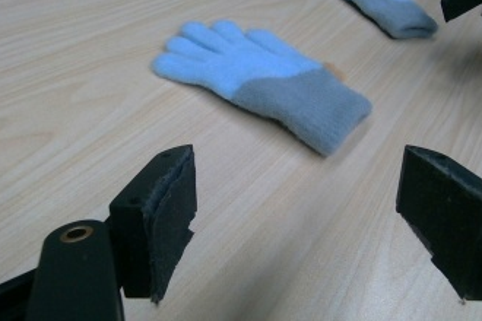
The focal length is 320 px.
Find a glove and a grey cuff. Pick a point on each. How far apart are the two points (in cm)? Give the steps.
Glove: at (241, 63), depth: about 20.0 cm
Grey cuff: at (307, 99), depth: about 18.1 cm
Offset across the image: about 4.7 cm
Depth offset = 20.0 - 18.1 = 1.9 cm
Straight-line distance = sqrt(offset across the image^2 + depth offset^2) = sqrt(4.7^2 + 1.9^2) = 5.1 cm
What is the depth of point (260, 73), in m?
0.20
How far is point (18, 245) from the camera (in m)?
0.12
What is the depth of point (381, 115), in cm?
21.4
